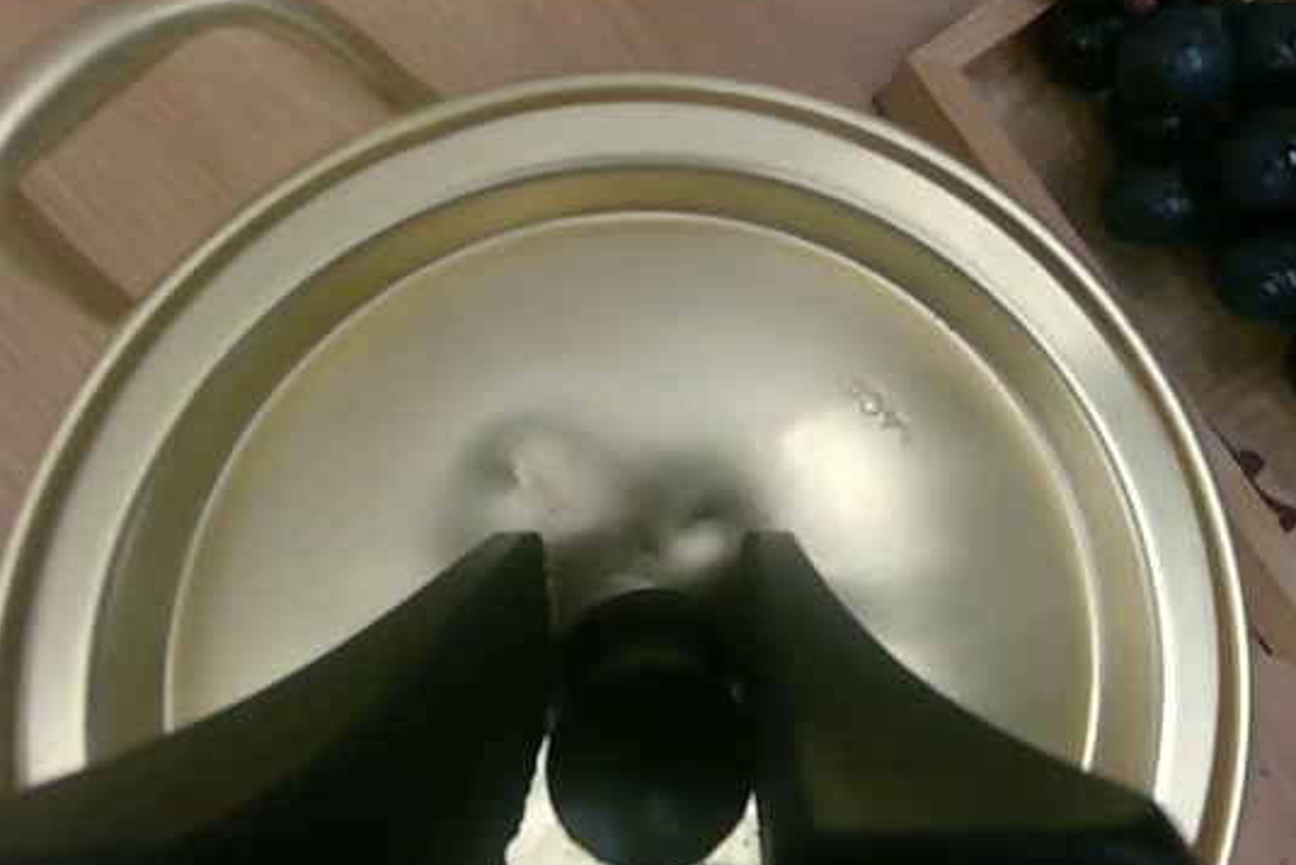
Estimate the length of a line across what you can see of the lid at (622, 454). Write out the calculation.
Actual size ≈ 15.8 cm
Edges: (69, 417), (1213, 494)
Size in pixels = √((1213 − 69)² + (494 − 417)²) = 1147 px
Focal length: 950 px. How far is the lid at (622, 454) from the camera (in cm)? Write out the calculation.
Depth = focal length × actual size / size in pixels = 950 × 15.8 / 1147 = 13.1 cm
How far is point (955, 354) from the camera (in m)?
0.141
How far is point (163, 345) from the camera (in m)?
0.122
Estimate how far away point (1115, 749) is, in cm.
14.1
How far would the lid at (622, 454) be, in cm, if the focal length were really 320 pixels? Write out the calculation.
Depth = focal length × actual size / size in pixels = 320 × 15.8 / 1147 = 4.4 cm
